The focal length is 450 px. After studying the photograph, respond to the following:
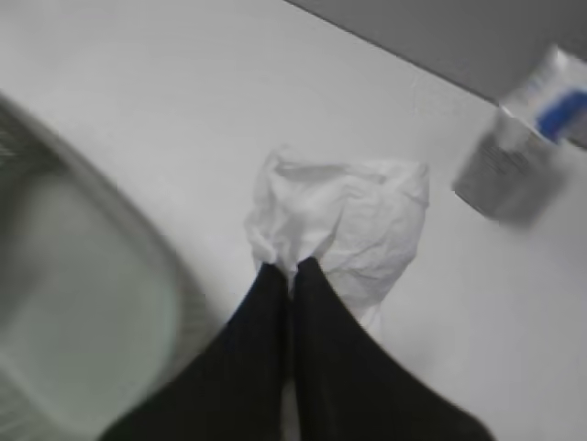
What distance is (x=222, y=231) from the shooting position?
0.329 metres

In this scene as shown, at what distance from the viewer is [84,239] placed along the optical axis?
0.306 m

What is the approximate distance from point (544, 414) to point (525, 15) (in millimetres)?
248

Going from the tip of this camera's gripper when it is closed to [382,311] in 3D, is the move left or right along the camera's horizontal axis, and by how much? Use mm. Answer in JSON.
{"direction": "right", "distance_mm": 59}

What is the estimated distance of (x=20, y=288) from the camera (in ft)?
0.964

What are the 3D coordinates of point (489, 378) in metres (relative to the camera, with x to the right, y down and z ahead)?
(0.120, 0.108, 0.281)

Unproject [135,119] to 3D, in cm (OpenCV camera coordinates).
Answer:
(-13.2, -6.9, 37.3)

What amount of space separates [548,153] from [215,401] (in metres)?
0.255

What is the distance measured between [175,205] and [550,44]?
28.1 cm

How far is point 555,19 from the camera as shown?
282 millimetres

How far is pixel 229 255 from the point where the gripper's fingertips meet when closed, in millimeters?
206

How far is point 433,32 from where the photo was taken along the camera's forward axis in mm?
346

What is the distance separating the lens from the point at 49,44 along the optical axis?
1.351 ft

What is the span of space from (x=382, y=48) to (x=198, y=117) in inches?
6.63

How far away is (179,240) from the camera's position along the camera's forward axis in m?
0.328

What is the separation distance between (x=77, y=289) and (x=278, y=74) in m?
0.225

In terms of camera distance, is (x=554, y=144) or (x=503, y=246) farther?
(x=503, y=246)

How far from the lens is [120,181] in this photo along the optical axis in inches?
13.79

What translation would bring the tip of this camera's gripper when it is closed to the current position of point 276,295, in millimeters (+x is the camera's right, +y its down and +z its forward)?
(-3, -6, -23)

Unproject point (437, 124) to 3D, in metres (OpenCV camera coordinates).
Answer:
(0.110, -0.062, 0.352)

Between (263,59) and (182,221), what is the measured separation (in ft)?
0.520

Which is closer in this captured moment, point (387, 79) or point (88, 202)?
point (88, 202)

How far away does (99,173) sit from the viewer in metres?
0.355

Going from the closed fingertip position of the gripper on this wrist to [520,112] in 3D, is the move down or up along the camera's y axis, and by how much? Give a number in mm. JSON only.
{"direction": "up", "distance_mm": 76}

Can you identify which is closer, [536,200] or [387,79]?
[536,200]

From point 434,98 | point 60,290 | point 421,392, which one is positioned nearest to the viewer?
point 421,392

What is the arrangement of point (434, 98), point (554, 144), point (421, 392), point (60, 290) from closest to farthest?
point (421, 392), point (554, 144), point (60, 290), point (434, 98)
